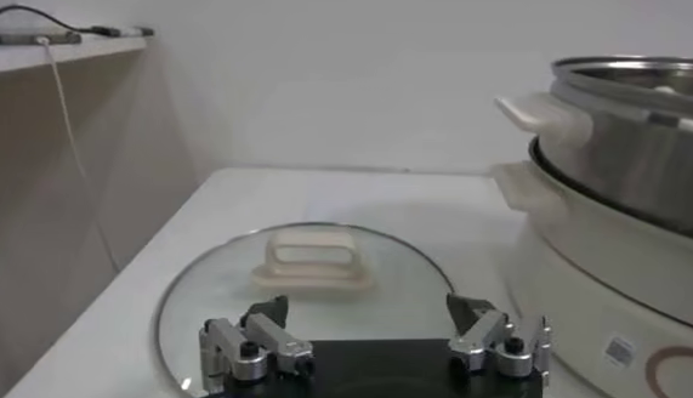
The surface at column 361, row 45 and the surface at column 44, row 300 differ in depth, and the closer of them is the surface at column 361, row 45.
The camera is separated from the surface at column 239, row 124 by 0.678 meters.
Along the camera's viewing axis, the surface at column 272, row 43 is 0.623 meters out.
